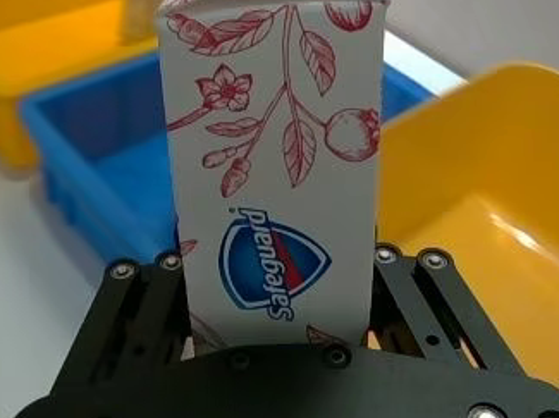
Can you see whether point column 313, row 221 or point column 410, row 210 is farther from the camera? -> point column 410, row 210
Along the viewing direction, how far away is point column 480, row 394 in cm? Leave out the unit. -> 11.5
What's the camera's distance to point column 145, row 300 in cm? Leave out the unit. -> 14.4
